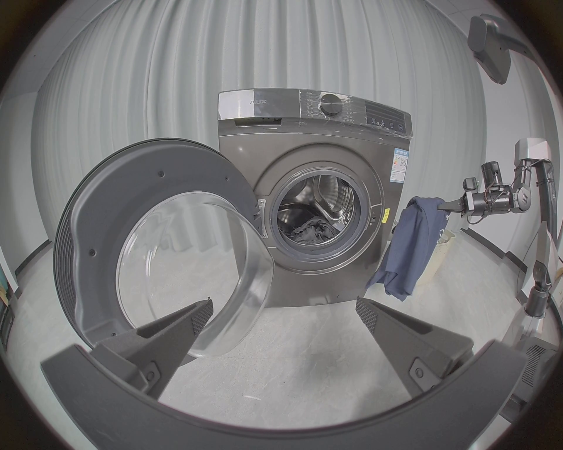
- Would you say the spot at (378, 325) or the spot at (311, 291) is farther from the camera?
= spot at (311, 291)
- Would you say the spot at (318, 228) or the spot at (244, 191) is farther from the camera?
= spot at (318, 228)
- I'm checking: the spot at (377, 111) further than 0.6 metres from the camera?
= No
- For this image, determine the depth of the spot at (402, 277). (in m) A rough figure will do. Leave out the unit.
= 0.35
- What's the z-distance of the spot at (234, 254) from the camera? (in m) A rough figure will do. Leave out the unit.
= 0.34
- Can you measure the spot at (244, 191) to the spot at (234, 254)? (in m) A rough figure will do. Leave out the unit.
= 0.15
